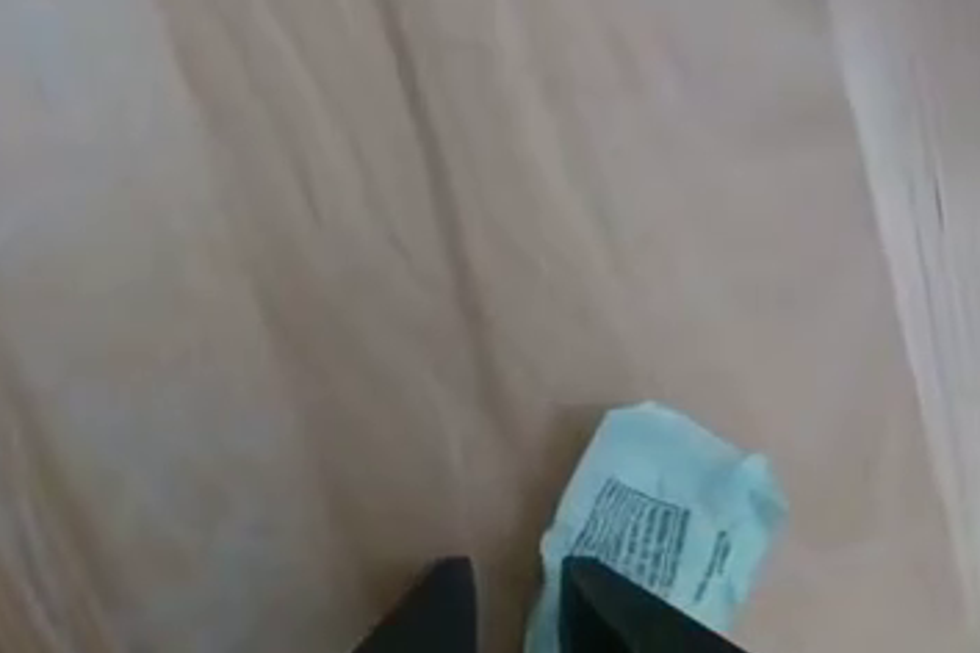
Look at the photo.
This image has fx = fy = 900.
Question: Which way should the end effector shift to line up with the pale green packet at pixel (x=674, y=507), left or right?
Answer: right

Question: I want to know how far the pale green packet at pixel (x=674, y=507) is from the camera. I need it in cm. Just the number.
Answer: 11.0

